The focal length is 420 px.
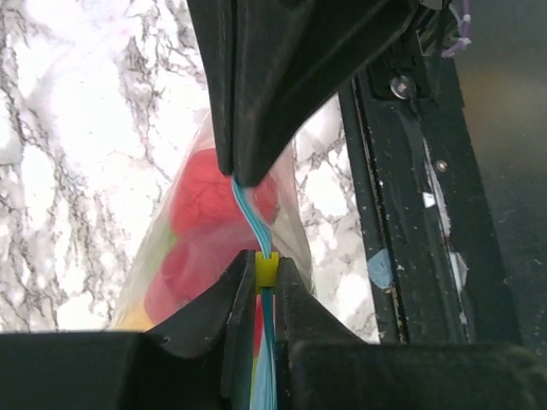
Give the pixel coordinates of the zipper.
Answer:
[251,217]

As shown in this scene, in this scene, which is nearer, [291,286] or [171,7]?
[291,286]

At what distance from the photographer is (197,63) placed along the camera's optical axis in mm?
423

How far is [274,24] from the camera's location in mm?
95

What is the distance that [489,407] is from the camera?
0.098ft

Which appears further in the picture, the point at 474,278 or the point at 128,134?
the point at 474,278

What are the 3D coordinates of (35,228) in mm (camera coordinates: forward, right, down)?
(347, -199, 20)

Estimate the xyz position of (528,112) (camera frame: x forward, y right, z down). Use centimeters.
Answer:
(49.3, 30.8, -11.2)

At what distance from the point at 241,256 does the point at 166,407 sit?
9.2 centimetres

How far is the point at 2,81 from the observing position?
1.239 feet

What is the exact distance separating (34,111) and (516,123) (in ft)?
1.691

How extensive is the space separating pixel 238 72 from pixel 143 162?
289 mm

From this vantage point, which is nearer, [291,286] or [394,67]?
[291,286]

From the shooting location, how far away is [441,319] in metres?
0.398

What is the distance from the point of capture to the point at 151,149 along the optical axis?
0.388 metres

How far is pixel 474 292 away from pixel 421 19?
0.975 feet

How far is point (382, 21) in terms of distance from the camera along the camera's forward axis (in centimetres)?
12.4

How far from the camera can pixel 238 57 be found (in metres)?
0.113
